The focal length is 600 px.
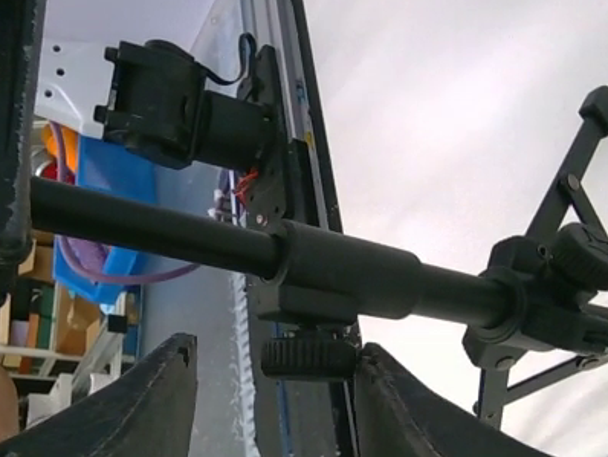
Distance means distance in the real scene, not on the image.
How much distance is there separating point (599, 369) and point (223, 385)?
1.196 feet

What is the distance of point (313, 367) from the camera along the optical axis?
0.432ft

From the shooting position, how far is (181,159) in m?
0.493

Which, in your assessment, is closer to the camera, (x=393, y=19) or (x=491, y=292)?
(x=491, y=292)

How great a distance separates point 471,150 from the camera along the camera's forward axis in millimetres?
325

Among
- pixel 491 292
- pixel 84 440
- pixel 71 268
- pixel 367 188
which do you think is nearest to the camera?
pixel 84 440

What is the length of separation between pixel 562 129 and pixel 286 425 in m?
0.273

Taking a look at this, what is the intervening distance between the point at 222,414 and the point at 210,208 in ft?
0.739

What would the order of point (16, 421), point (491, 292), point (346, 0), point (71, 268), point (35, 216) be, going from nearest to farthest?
point (35, 216) → point (491, 292) → point (346, 0) → point (71, 268) → point (16, 421)

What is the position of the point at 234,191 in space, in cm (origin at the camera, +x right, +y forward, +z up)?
(-6.7, 57.4, 3.4)

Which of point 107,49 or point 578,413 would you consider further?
point 107,49

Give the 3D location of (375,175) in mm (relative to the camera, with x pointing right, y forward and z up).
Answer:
(46, 400, 35)

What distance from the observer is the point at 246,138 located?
51.9cm

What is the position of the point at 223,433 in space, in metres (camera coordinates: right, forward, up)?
(-0.071, 0.514, -0.181)

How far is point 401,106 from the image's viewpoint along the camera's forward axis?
39.0cm

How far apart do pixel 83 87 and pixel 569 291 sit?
1.293ft

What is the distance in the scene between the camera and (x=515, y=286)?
166 millimetres

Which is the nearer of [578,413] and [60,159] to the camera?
[578,413]

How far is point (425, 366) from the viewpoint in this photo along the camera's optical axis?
1.051ft

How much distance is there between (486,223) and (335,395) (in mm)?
159

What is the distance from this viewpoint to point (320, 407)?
398 millimetres

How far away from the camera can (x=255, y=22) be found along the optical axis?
2.094ft

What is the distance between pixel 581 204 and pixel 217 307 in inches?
16.57
